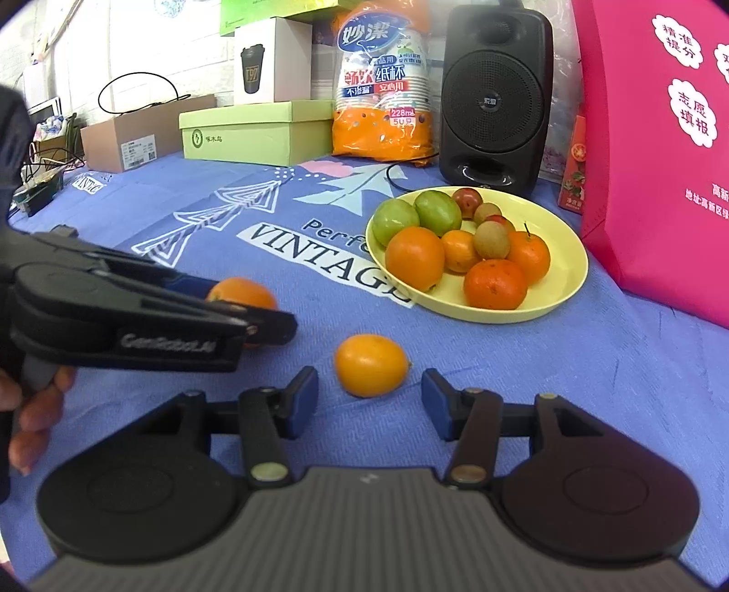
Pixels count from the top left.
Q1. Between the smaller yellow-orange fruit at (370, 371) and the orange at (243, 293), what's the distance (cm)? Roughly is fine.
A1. 8 cm

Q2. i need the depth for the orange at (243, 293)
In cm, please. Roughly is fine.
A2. 17 cm

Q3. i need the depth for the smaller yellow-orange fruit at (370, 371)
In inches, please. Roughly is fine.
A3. 6 in

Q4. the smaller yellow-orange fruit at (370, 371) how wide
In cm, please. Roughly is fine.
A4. 3 cm

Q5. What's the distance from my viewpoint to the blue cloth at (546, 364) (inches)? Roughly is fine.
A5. 7 in

